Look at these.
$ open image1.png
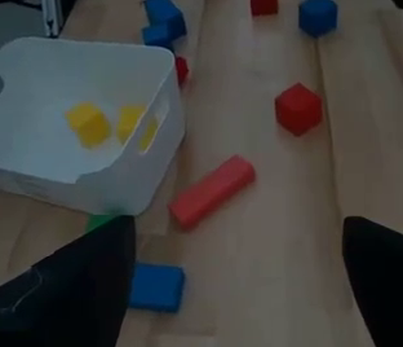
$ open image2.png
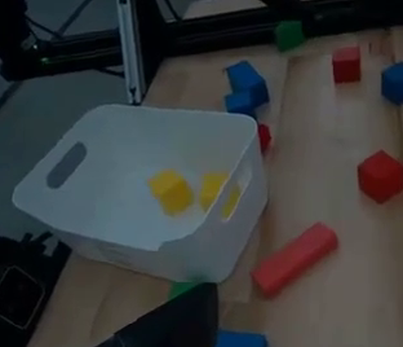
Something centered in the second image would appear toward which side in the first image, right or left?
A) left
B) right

A

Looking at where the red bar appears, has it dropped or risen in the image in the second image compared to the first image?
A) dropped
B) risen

A

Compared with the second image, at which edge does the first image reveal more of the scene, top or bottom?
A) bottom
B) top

A

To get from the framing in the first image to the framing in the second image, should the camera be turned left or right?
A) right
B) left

B

